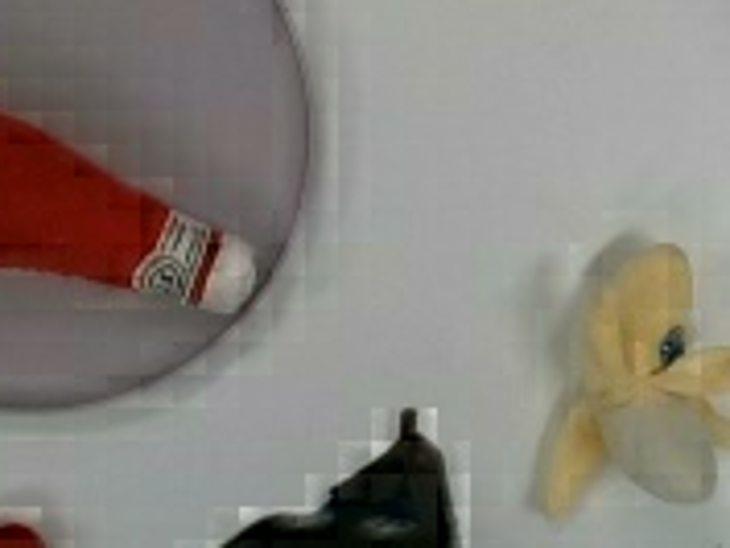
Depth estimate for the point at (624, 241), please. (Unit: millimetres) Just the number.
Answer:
569
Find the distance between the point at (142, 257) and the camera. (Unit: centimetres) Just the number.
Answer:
53.0
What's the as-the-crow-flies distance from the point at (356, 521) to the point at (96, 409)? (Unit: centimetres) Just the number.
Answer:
44.7
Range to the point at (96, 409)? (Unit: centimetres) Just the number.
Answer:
56.4
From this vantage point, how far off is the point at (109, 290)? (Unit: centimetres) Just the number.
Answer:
55.5
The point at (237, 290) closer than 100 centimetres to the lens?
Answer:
Yes
